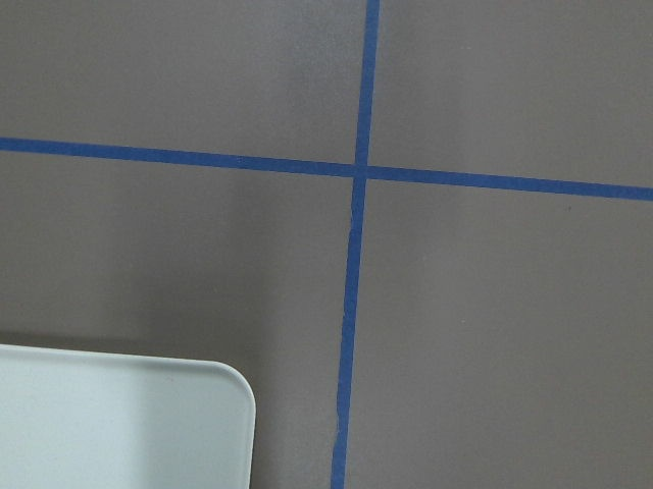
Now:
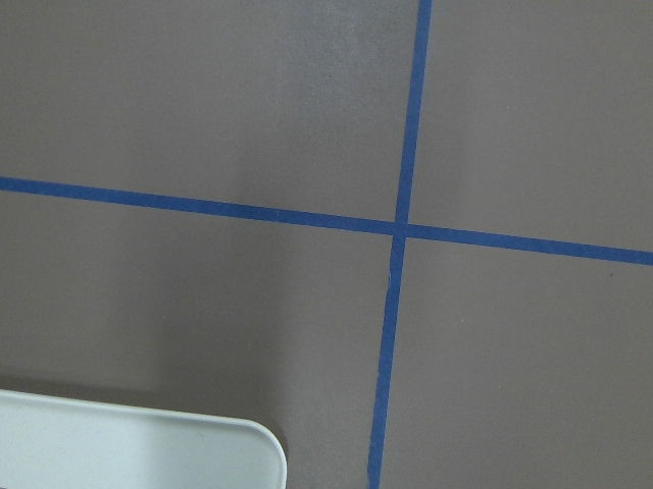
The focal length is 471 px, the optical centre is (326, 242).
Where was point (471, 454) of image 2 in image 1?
[438, 388]
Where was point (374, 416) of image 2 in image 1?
[342, 354]
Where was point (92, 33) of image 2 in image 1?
out of view
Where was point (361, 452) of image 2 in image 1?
[330, 390]
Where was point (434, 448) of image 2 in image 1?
[401, 383]
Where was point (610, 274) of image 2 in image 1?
[568, 207]
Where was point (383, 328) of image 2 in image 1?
[347, 268]
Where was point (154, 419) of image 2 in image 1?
[125, 365]
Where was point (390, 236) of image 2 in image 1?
[350, 179]
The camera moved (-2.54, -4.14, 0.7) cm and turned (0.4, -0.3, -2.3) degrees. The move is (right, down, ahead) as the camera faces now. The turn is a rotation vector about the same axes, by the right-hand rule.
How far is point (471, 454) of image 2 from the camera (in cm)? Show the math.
Match in image 1: (438, 388)
Lens distortion: small
Without the rotation = (438, 388) rotated by (-0.4, 0.3, 2.3) degrees = (435, 396)
Disparity in y = 396 - 454 = -58 px
Pixels from centre = 396 - 242 = 154 px
Depth = (focal length · move down - pixels from centre · move ahead) / disparity = (471 · (-4.14) - 154 · 0.7) / (-58) = (-1949.94 - 107.8) / (-58) = -2057.74 / (-58) = 35.5 cm
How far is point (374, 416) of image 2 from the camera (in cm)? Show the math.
Match in image 1: (342, 354)
Lens distortion: small
Without the rotation = (342, 354) rotated by (-0.4, 0.3, 2.3) degrees = (340, 358)
Disparity in y = 358 - 416 = -58 px
Pixels from centre = 358 - 242 = 116 px
Depth = (focal length · move down - pixels from centre · move ahead) / disparity = (471 · (-4.14) - 116 · 0.7) / (-58) = (-1949.94 - 81.2) / (-58) = -2031.14 / (-58) = 35.0 cm
